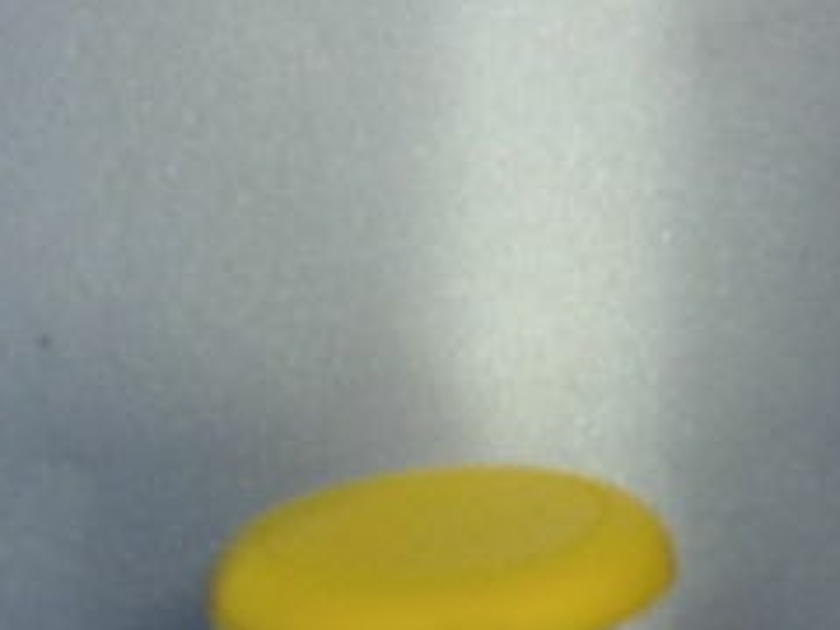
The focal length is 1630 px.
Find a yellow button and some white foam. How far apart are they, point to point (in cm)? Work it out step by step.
Yellow button: pixel (407, 586), depth ≈ 13.2 cm
White foam: pixel (813, 61), depth ≈ 15.7 cm
Gap across the image ≈ 6.2 cm
Depth gap = 15.7 − 13.2 = 2.5 cm
Total distance = √(gap across the image² + depth gap²) = √(6.2² + 2.5²) = 6.7 cm
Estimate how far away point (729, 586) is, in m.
0.16
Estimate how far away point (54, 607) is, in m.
0.16
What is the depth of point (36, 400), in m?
0.16
